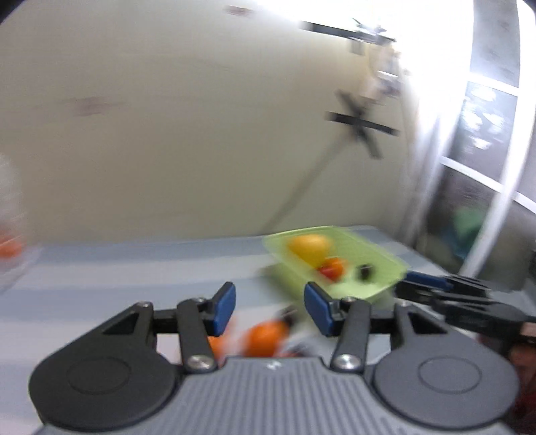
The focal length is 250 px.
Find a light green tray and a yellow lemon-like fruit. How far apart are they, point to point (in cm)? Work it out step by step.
Light green tray: pixel (293, 271), depth ≈ 32.6 cm
Yellow lemon-like fruit: pixel (313, 248), depth ≈ 35.1 cm
Gap in the image plane ≈ 4.2 cm
Depth gap = 35.1 - 32.6 = 2.5 cm
Total distance = √(gap in the image plane² + depth gap²) = √(4.2² + 2.5²) = 4.9 cm
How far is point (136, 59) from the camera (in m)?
0.249
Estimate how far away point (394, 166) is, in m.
0.617
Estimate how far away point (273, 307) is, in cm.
30.2
